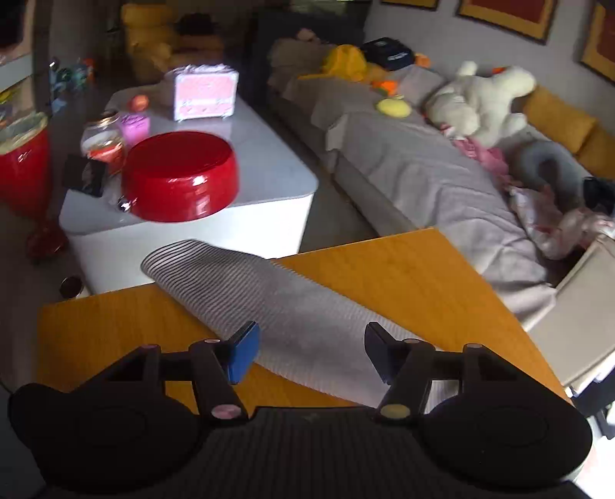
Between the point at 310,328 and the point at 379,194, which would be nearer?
the point at 310,328

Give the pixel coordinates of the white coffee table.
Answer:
(269, 161)

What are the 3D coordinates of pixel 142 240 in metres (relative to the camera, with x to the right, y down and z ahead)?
(-0.323, -0.037, 0.480)

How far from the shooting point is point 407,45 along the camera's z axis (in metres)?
1.611

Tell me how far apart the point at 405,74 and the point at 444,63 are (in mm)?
299

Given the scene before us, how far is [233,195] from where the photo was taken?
21.53 inches

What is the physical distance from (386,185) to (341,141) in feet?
1.229

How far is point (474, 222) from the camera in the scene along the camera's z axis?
703 mm

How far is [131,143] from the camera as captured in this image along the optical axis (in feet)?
1.815

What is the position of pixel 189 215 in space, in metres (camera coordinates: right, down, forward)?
(-0.218, -0.081, 0.481)

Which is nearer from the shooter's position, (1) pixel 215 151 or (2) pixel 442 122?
(1) pixel 215 151

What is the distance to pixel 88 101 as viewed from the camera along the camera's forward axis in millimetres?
1555

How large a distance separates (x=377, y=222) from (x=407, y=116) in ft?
2.012

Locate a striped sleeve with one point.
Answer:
[246, 292]

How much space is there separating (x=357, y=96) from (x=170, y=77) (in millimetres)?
937

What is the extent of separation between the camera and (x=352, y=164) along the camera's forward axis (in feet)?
3.918

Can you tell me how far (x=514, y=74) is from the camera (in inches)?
34.92

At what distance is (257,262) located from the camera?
0.879 ft

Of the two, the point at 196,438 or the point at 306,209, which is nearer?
the point at 196,438
